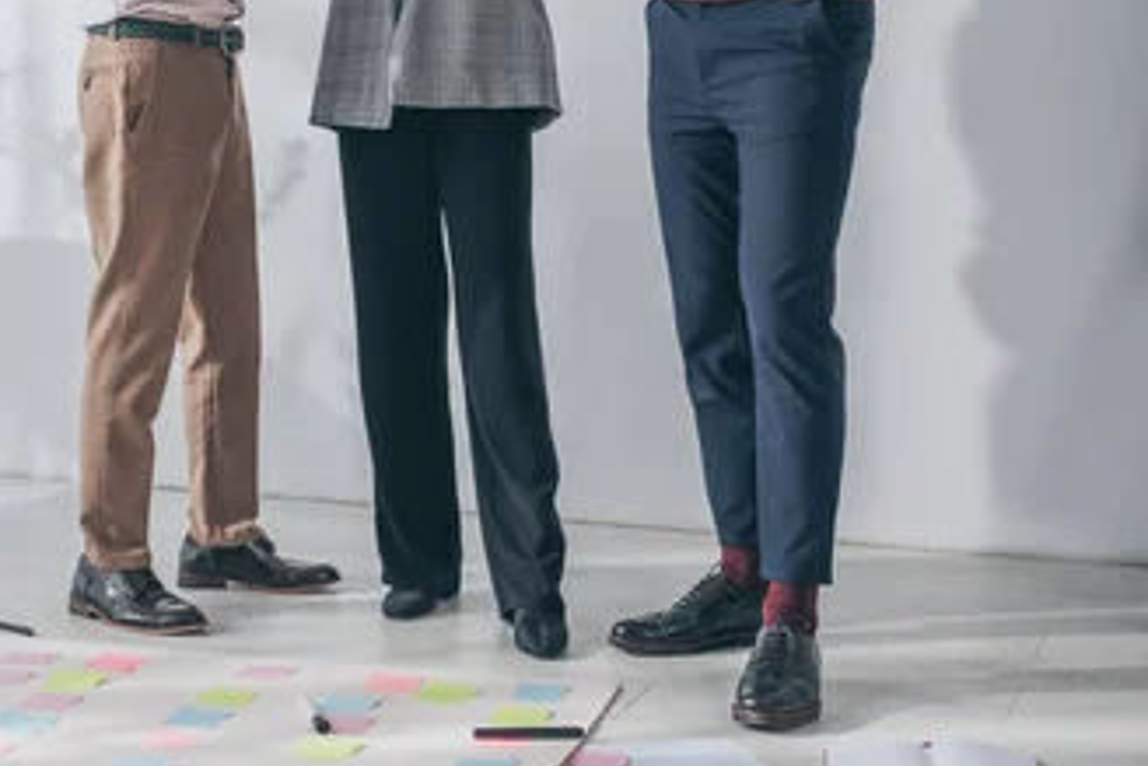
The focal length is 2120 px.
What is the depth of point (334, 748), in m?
2.31
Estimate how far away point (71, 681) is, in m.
2.60
